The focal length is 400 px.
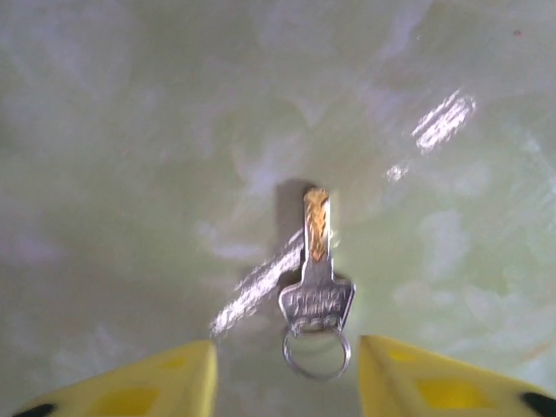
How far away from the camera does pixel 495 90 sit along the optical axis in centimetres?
9.7

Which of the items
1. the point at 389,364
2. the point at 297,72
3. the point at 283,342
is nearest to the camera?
the point at 389,364

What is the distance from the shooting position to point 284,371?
0.146 meters

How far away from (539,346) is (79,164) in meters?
0.162

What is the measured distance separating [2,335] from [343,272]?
0.121 metres

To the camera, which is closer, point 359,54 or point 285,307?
point 359,54

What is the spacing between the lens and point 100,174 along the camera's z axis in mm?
109

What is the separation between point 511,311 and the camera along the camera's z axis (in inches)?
5.15

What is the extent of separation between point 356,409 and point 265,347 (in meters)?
0.049

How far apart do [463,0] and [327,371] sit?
12.4 cm

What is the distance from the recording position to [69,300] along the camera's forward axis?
0.131 m

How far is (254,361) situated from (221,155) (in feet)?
0.260

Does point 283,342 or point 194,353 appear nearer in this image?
point 194,353

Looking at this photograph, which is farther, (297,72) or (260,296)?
(260,296)

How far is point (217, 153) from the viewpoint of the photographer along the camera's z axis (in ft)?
0.348

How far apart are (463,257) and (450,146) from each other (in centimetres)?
3.8

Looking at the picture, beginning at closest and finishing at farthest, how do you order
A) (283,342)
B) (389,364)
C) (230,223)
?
(389,364), (230,223), (283,342)

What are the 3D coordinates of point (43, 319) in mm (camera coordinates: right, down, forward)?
(-81, 38, 135)

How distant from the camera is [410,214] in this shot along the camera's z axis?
11.4cm

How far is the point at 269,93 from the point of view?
0.098m

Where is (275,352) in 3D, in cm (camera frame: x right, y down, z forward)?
(-0.1, 5.1, 14.1)

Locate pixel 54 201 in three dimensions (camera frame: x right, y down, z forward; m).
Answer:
(-0.065, -0.002, 0.113)

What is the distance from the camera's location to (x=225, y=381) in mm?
148
